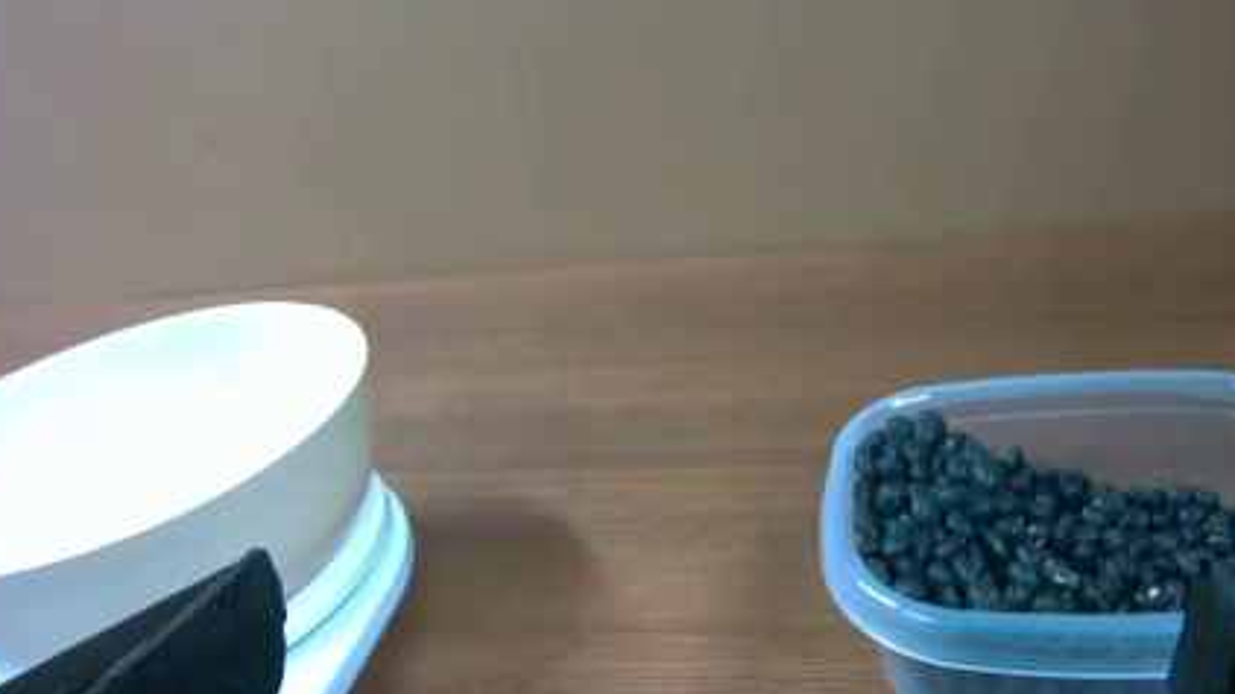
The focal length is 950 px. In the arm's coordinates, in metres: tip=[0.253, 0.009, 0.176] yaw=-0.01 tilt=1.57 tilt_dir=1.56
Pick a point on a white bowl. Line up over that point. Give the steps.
White bowl: at (159, 455)
Where the gripper would land: below the image
Gap right in the image ≈ -0.272 m
Gap up in the image ≈ 0.256 m
Image right, in the arm's axes = (cos(yaw), sin(yaw)) = (cos(-0.01), sin(-0.01)) = (1.000, -0.010)
Image up, in the arm's axes = (-sin(yaw), cos(yaw)) = (0.010, 1.000)
Move = gap right · image right + gap up · image up = -0.272 · (1.000, -0.010) + 0.256 · (0.010, 1.000) = (-0.269, 0.259) m
Target = tip + move = (0.253, 0.009) + (-0.269, 0.259) = (-0.016, 0.268) m
Distance to move = √((-0.269)² + 0.259²) = 0.373 m
Lined up already (within 0.02 m)? 0.373 ≥ 0.02, so no
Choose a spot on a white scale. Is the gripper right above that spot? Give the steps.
White scale: at (340, 607)
Where the gripper would land: below the image
Gap right in the image ≈ -0.170 m
Gap up in the image ≈ 0.185 m
Image right, in the arm's axes = (cos(yaw), sin(yaw)) = (cos(-0.01), sin(-0.01)) = (1.000, -0.010)
Image up, in the arm's axes = (-sin(yaw), cos(yaw)) = (0.010, 1.000)
Move = gap right · image right + gap up · image up = -0.170 · (1.000, -0.010) + 0.185 · (0.010, 1.000) = (-0.168, 0.187) m
Target = tip + move = (0.253, 0.009) + (-0.168, 0.187) = (0.085, 0.196) m
Distance to move = √((-0.168)² + 0.187²) = 0.251 m
Lined up (within 0.02 m)? 0.251 ≥ 0.02, so no
